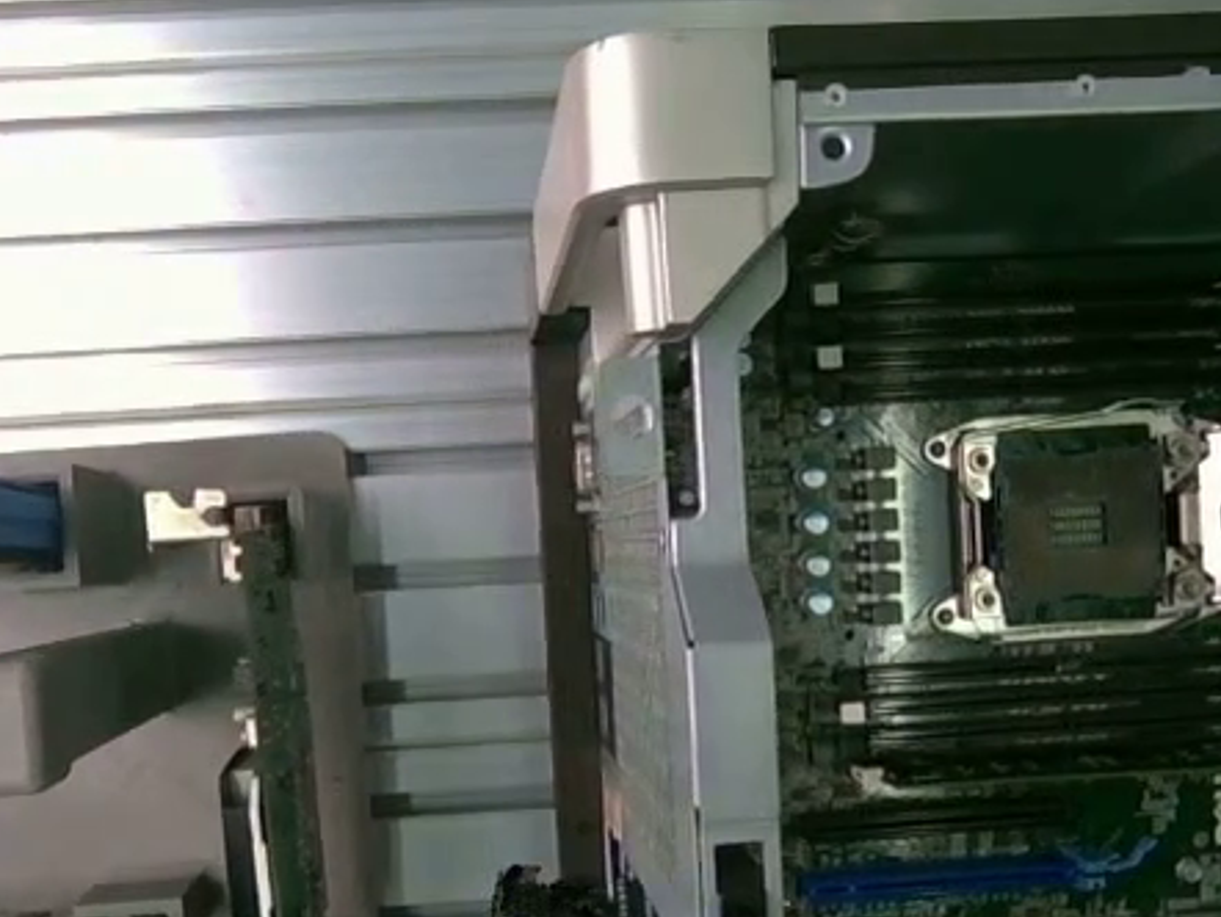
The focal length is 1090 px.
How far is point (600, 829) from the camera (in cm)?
36.7
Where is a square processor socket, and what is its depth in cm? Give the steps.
Position in the image: (1075, 504)
Edge pixels: (956, 528), (1196, 518)
Apparent span = sqrt((1196 - 956)^2 + (528 - 518)^2) = 240 px
Actual span ≈ 8.1 cm
Distance = focal length * actual span / apparent span = 1090 * 8.1 / 240 = 36.8 cm
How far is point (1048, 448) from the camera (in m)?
0.363
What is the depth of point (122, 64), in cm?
37.1
